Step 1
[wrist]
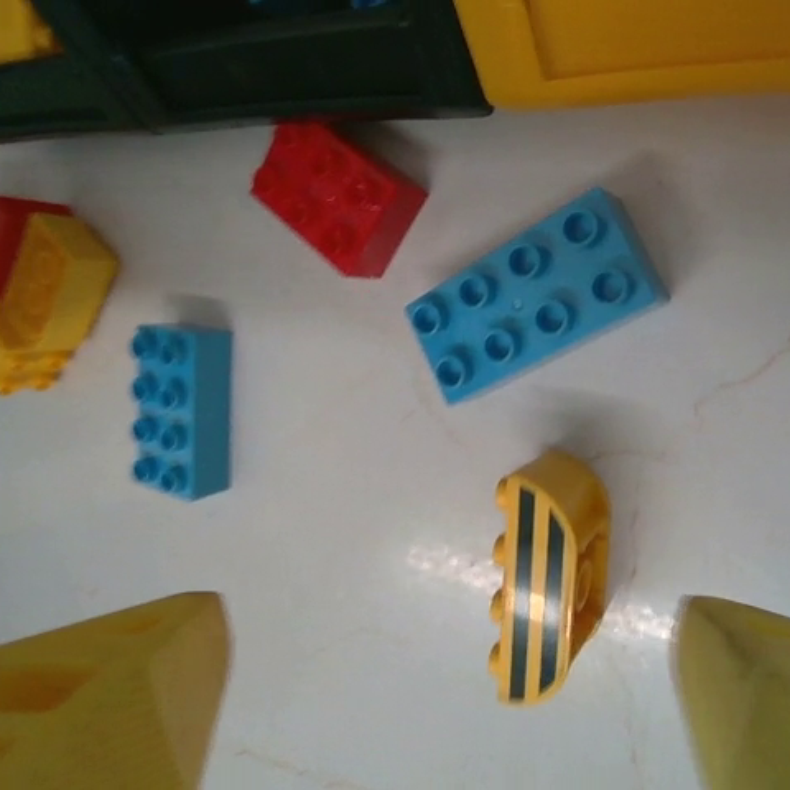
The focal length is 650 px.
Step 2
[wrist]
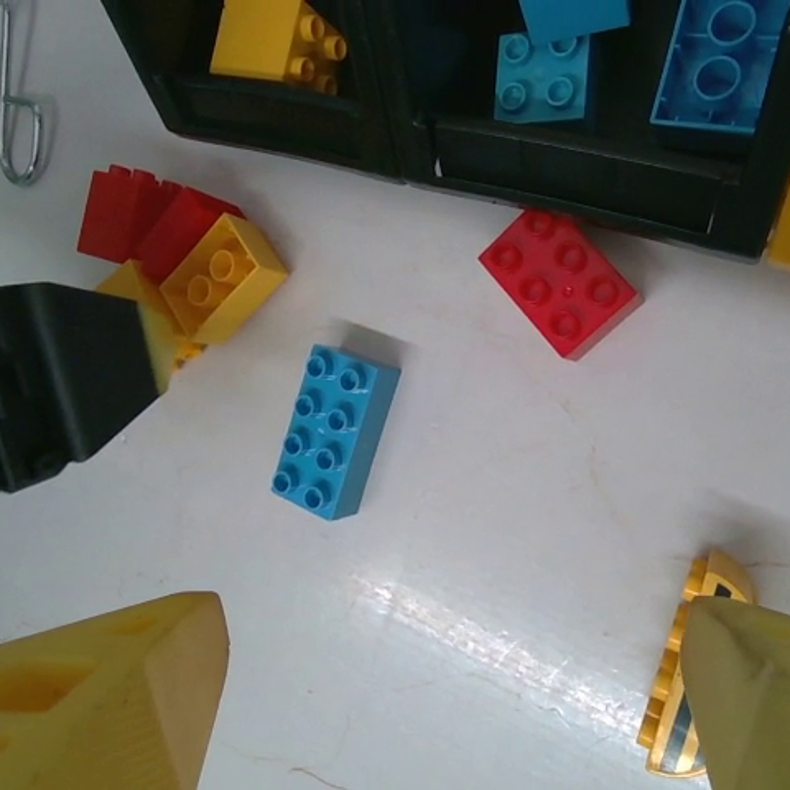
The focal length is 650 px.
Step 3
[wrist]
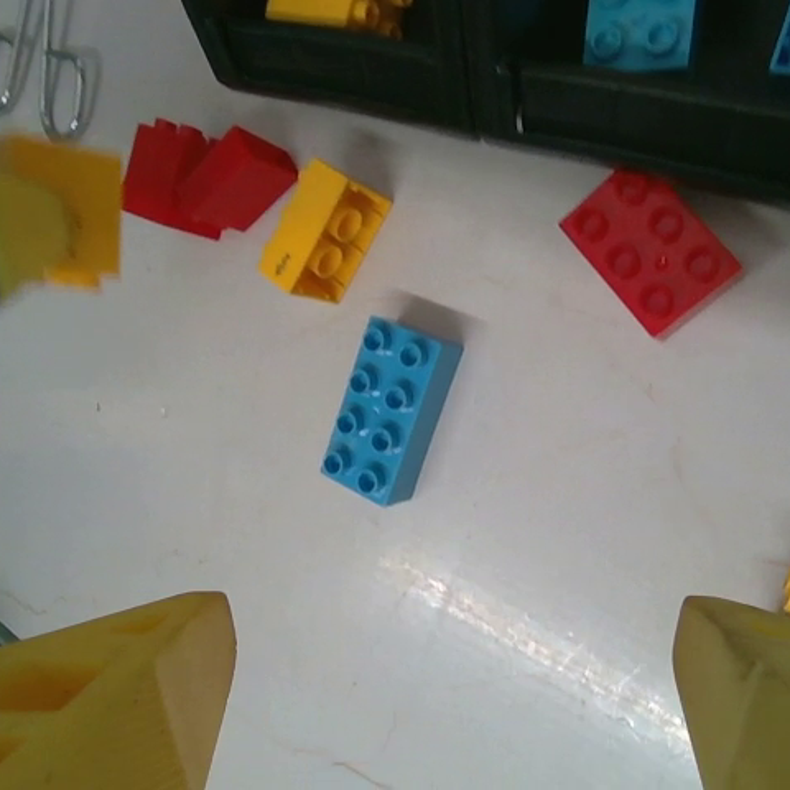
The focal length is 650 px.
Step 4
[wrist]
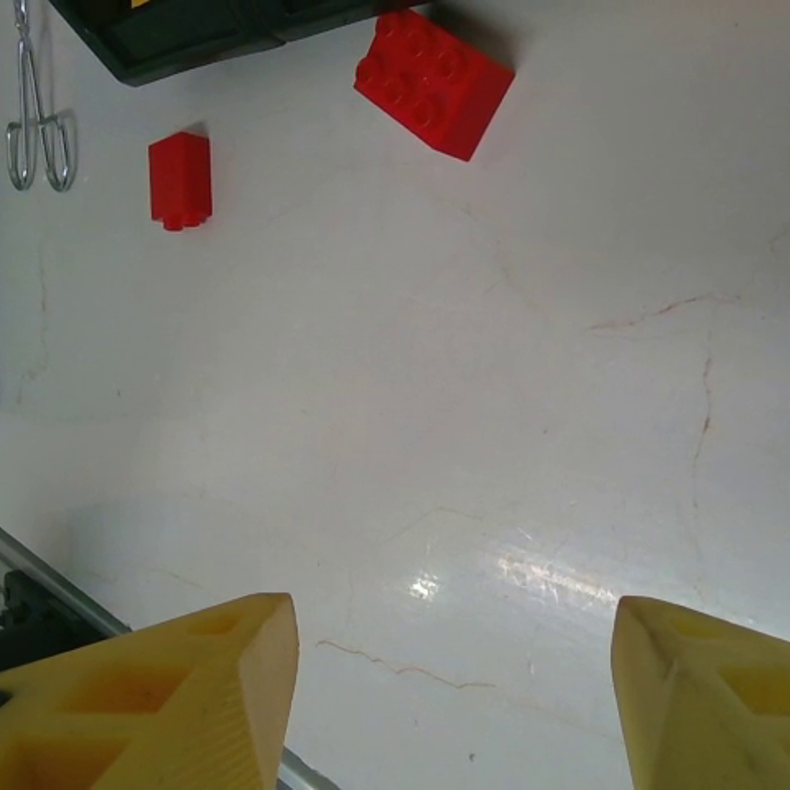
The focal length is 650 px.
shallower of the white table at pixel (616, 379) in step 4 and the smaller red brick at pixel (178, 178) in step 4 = white table
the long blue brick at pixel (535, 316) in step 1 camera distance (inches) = 6
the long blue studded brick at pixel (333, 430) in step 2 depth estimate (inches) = 10
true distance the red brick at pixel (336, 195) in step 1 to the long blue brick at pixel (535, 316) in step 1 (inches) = 3
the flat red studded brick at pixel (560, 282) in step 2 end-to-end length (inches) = 2
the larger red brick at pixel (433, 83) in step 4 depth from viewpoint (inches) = 8
